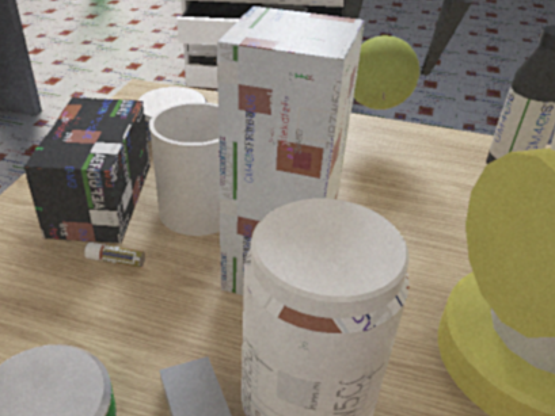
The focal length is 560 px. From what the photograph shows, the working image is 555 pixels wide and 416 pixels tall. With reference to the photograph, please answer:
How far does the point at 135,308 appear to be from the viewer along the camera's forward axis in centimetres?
43.6

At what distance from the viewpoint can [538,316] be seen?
32.4 cm

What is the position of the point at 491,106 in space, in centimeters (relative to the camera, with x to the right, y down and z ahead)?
(81.3, -38.7, 224.0)

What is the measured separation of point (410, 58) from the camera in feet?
1.94

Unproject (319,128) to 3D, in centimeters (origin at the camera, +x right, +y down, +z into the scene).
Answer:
(2.5, -4.8, 34.7)

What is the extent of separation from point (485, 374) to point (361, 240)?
14.5cm

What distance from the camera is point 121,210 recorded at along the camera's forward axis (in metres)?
0.49

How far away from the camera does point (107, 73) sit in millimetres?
2339

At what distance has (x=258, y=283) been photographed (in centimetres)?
28.8

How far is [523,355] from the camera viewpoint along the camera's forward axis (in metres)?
0.38

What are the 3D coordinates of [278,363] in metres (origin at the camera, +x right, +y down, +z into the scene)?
(0.000, 0.083, 0.296)

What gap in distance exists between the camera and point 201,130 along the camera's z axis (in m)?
0.53

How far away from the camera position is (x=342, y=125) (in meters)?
0.38
